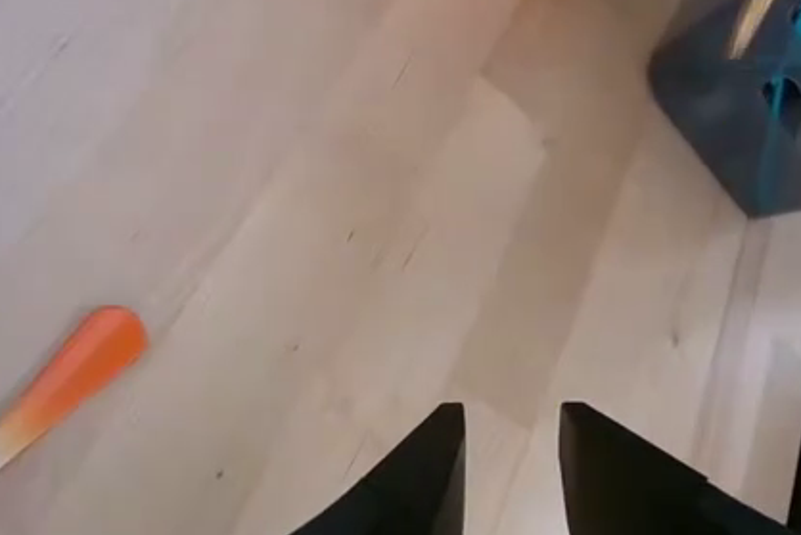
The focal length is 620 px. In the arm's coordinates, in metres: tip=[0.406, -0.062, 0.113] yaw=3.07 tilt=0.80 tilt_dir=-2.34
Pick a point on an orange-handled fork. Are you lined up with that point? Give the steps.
Orange-handled fork: pixel (16, 428)
Where the gripper would land if lowered straight down: (288, 447)
Offset right in the picture ≈ -0.075 m
Offset up in the picture ≈ 0.003 m
Picture right, in the arm's axes = (cos(yaw), sin(yaw)) = (cos(3.07), sin(3.07)) = (-0.997, 0.072)
Picture up, in the arm's axes = (-sin(yaw), cos(yaw)) = (-0.072, -0.997)
Move = offset right * picture right + offset up * picture up = -0.075 * (-0.997, 0.072) + 0.003 * (-0.072, -0.997) = (0.075, -0.008) m
Goal = tip + move = (0.406, -0.062) + (0.075, -0.008) = (0.481, -0.070) m
Length of the move = sqrt(0.075^2 + (-0.008)^2) = 0.075 m
Lined up (within 0.02 m)? 0.075 >= 0.02, so no
